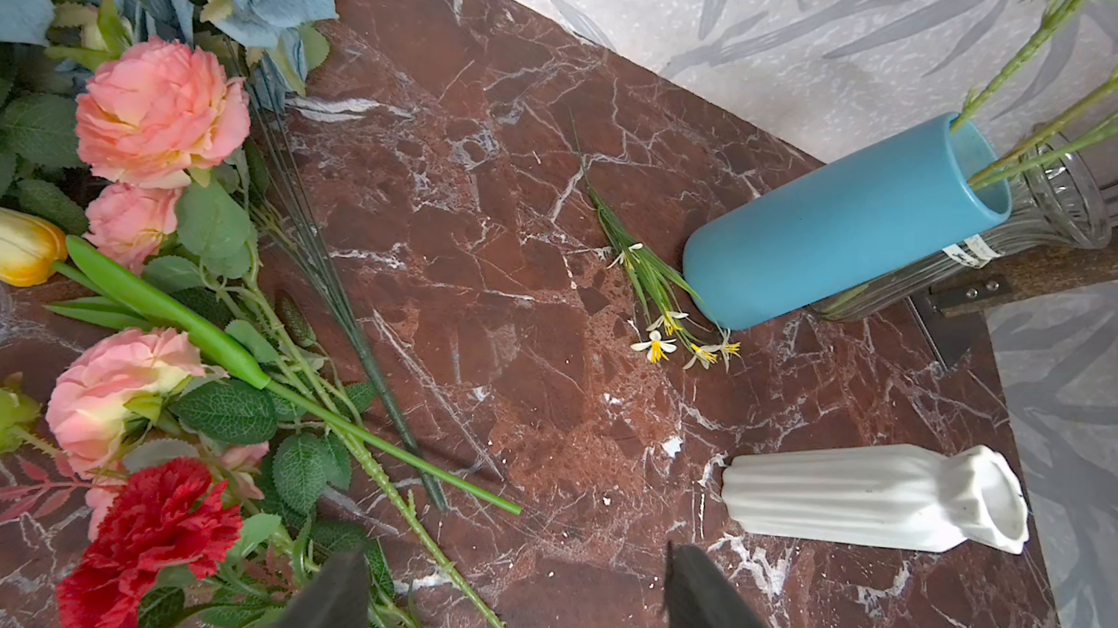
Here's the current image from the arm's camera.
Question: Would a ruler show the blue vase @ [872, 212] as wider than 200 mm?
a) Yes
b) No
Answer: b) No

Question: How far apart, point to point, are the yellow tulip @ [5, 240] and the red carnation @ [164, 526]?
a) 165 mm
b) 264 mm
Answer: a) 165 mm

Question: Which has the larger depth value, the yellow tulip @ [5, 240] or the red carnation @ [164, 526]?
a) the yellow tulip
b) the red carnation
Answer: a) the yellow tulip

